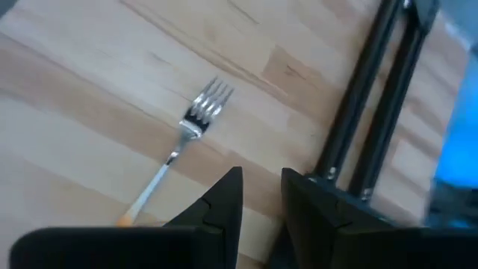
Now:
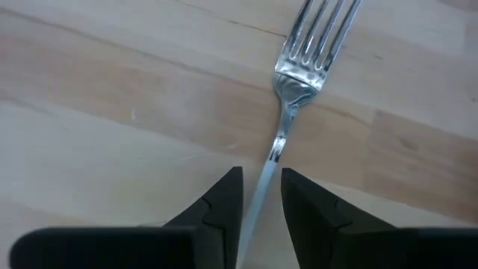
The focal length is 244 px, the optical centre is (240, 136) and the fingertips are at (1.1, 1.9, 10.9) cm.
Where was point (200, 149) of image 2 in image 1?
[130, 151]
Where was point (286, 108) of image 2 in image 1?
[183, 138]
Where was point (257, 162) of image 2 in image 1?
[159, 162]
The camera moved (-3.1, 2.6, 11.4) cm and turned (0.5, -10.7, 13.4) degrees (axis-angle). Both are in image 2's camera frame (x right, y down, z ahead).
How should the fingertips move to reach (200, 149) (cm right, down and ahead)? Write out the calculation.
Same point in image 1: (130, 151)
Lens distortion: small
Corrected for the turn = (130, 151) rotated by (-0.5, 10.7, -13.4) degrees = (187, 171)
Shift in y = 171 - 149 = 22 px
Pixels from centre = 171 - 136 = 35 px
Depth = (focal length * move down - pixels from centre * move ahead) / shift = (244 * 2.6 - 35 * 11.4) / 22 = (634.4 - 399) / 22 = 235.4 / 22 = 10.7 cm
Right of the camera = (x - centre x) * depth / focal length = (200 - 240) * 10.7 / 244 = -1.8 cm
Down from the camera = (y - centre y) * depth / focal length = (149 - 136) * 10.7 / 244 = 0.6 cm
Offset = (right, down, depth) - fingertips = (-1.8, 0.6, 10.7) - (1.1, 1.9, 10.9) = (-2.9, -1.3, -0.2) cm
Would closing now pinch that exact spot? maybe
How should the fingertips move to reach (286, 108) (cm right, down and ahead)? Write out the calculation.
Same point in image 1: (183, 138)
Lens distortion: small
Corrected for the turn = (183, 138) rotated by (-0.5, 10.7, -13.4) degrees = (231, 148)
Shift in x = 231 - 286 = -55 px
Pixels from centre = 231 - 240 = -9 px
Depth = (focal length * move right - pixels from centre * move ahead) / shift = (244 * (-3.1) - (-9) * 11.4) / (-55) = (-756.4 - (-102.6)) / (-55) = -653.8 / (-55) = 11.9 cm
Right of the camera = (x - centre x) * depth / focal length = (286 - 240) * 11.9 / 244 = 2.2 cm
Down from the camera = (y - centre y) * depth / focal length = (108 - 136) * 11.9 / 244 = -1.4 cm
Offset = (right, down, depth) - fingertips = (2.2, -1.4, 11.9) - (1.1, 1.9, 10.9) = (1.1, -3.3, 1.0) cm
Would closing now pinch that exact spot? no
